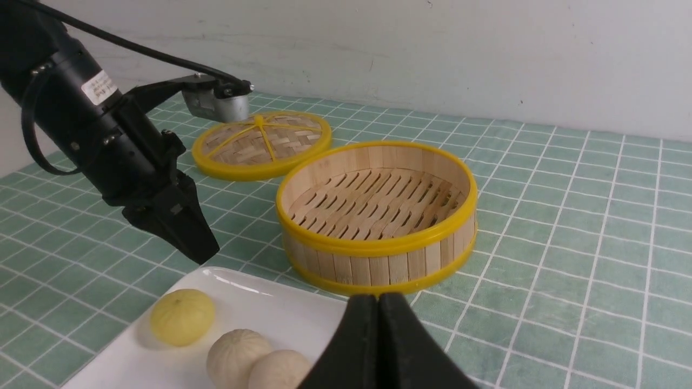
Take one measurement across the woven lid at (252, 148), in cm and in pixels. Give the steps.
Actual size: about 21.4 cm
Opposite edges: (196, 164), (330, 128)
Apparent size = sqrt((330 - 196)^2 + (164 - 128)^2) = 139 px
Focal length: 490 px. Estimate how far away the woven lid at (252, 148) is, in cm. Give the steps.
Depth = focal length * actual size / apparent size = 490 * 21.4 / 139 = 75.4 cm
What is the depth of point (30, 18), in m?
0.289
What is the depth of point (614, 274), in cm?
48.7
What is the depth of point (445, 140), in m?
0.777
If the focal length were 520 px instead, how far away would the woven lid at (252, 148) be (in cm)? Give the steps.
Depth = focal length * actual size / apparent size = 520 * 21.4 / 139 = 80.1 cm
